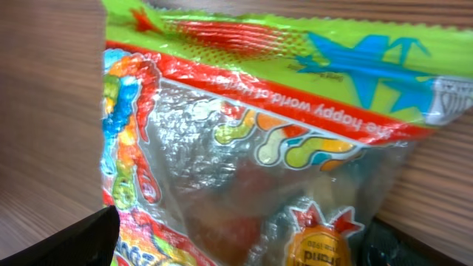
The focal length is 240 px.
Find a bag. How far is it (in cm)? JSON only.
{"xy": [271, 110], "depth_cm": 8.4}
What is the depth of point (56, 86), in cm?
16.8
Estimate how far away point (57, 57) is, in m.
0.162
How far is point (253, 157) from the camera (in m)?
0.089
